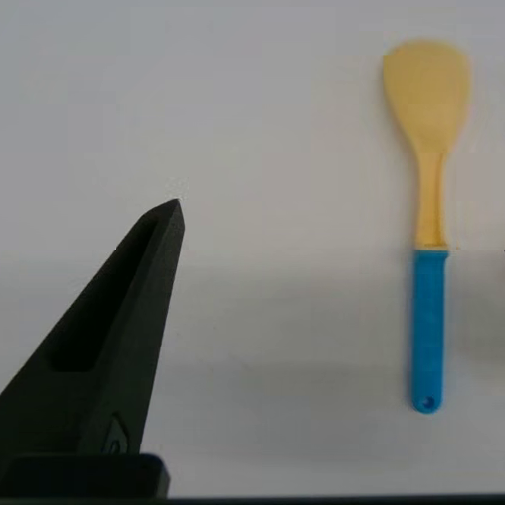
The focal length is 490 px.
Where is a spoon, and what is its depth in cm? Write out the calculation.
Pixel: (427, 67)
Opposite edges: (427, 40), (427, 413)
Apparent size = 413 − 40 = 373 px
Real size ≈ 17.8 cm
Depth = focal length × real size / apparent size = 490 × 17.8 / 373 = 23.4 cm
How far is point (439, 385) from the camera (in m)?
0.226
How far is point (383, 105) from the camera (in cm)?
23.9
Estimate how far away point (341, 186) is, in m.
0.238
